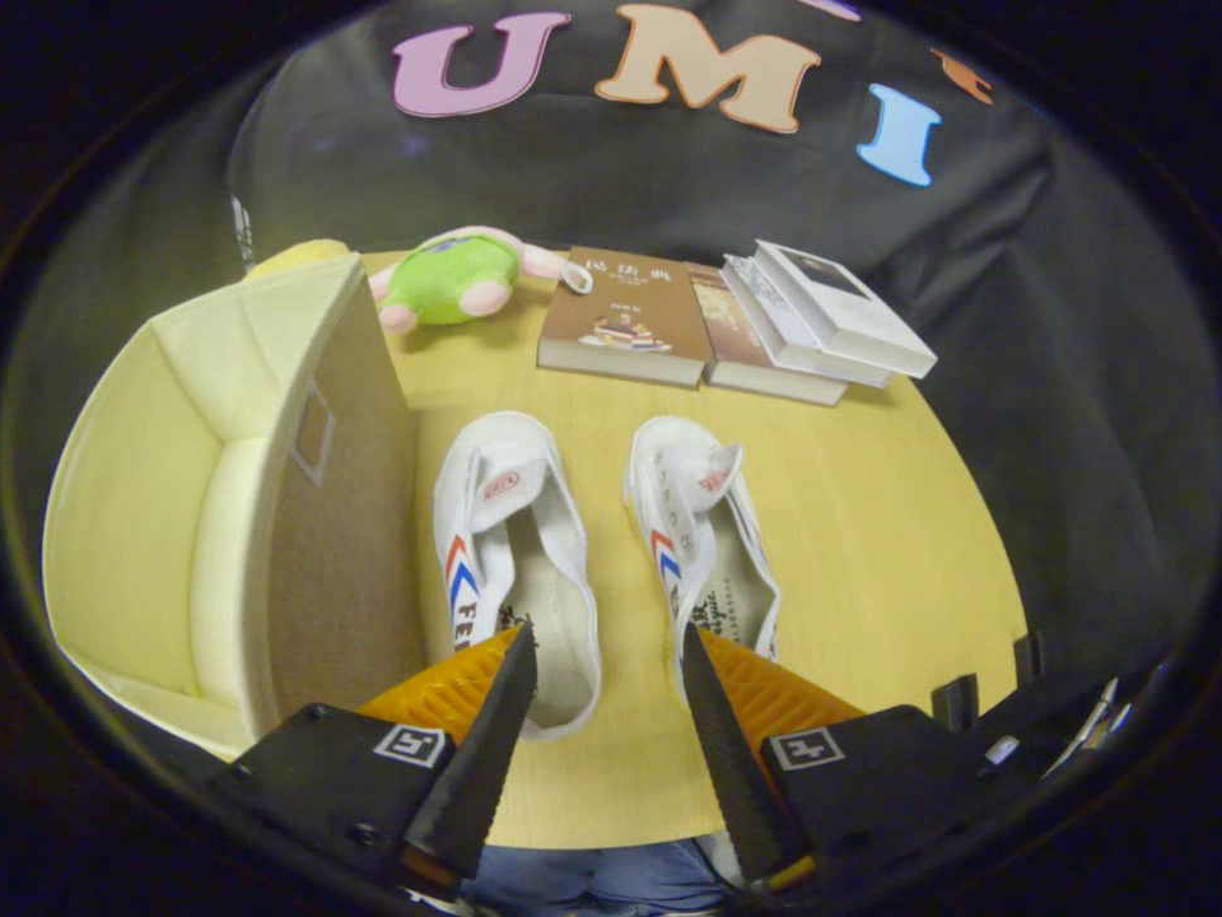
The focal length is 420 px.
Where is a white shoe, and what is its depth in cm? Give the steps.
Location: (689, 501)
Endpoints: (655, 562), (759, 533)
Apparent span = √((759 - 655)² + (562 - 533)²) = 108 px
Physical span ≈ 6.8 cm
Depth = focal length · physical span / apparent span = 420 · 6.8 / 108 = 26.4 cm
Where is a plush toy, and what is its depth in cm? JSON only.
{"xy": [446, 288], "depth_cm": 33.7}
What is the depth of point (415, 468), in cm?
30.3
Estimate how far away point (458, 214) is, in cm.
60.3
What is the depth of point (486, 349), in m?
0.408
